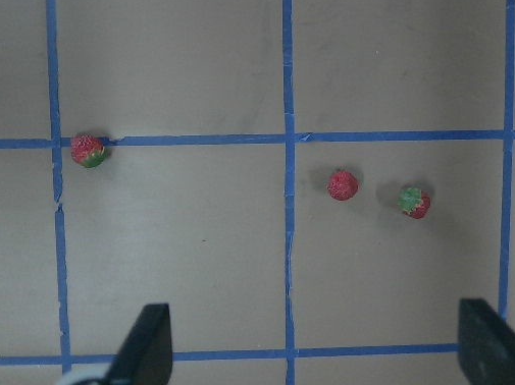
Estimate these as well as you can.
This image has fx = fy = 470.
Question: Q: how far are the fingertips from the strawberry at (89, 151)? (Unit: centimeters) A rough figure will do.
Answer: 37 centimeters, roughly.

